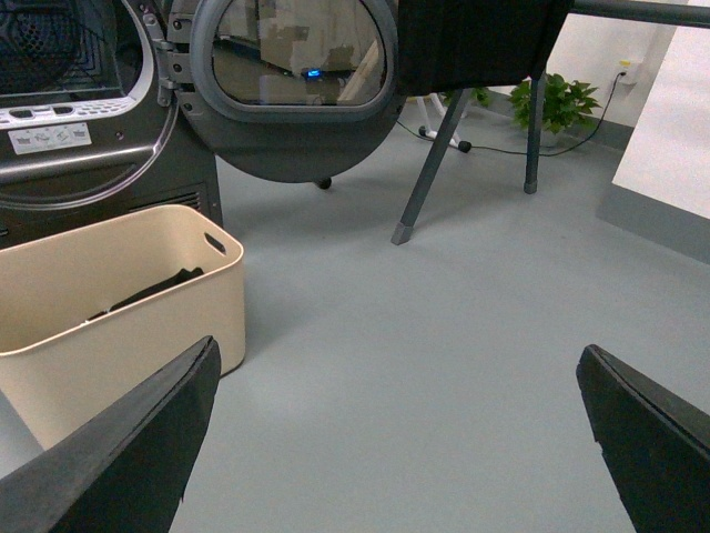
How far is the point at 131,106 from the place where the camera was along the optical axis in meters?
0.844

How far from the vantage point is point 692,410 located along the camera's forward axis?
0.075 metres

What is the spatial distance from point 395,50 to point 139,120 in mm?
565

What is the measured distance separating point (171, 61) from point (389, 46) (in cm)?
45.8

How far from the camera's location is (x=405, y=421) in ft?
2.412

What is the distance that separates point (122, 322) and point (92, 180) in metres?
0.422

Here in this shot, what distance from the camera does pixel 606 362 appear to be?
0.299 ft

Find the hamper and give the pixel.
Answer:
(112,305)

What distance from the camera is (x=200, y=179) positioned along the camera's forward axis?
962 millimetres

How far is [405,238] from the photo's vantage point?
4.134 feet

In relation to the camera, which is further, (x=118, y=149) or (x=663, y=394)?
(x=118, y=149)

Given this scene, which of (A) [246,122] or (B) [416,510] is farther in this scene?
(A) [246,122]

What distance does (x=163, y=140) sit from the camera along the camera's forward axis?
888 millimetres

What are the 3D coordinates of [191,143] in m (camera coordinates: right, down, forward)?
(-0.340, -0.269, 0.919)

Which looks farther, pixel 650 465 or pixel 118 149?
pixel 118 149

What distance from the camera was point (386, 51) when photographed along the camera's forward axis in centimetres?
97.6

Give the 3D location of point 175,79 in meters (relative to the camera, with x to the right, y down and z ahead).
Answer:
(-0.340, -0.368, 0.836)

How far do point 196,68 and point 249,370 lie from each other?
57.5cm
